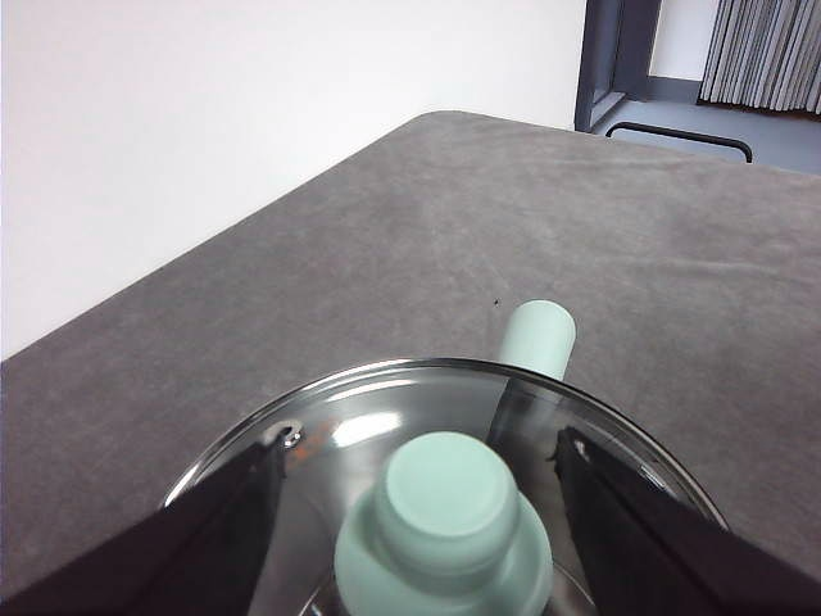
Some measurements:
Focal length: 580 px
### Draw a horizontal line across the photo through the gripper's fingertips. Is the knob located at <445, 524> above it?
No.

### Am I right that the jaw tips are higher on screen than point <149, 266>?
No.

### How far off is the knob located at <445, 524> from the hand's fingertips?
1.6 centimetres.

